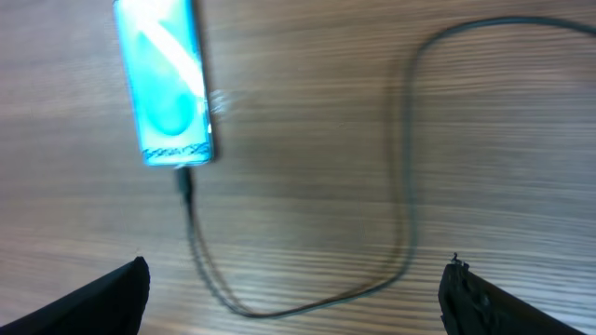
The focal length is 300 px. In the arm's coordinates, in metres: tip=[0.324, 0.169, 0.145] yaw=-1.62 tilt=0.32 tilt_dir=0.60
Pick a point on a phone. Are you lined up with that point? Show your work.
Phone: at (160, 46)
Where the gripper would land: (333, 176)
Offset right in the image ~ -0.145 m
Offset up in the image ~ 0.106 m
Image right, in the arm's axes = (cos(yaw), sin(yaw)) = (cos(-1.62), sin(-1.62)) = (-0.049, -0.999)
Image up, in the arm's axes = (-sin(yaw), cos(yaw)) = (0.999, -0.049)
Move = offset right * image right + offset up * image up = -0.145 * (-0.049, -0.999) + 0.106 * (0.999, -0.049) = (0.113, 0.140) m
Target = tip + move = (0.324, 0.169) + (0.113, 0.140) = (0.437, 0.309) m
Length of the move = sqrt(0.113**2 + 0.140**2) = 0.180 m
Lined up (within 0.02 m)? 0.180 >= 0.02, so no
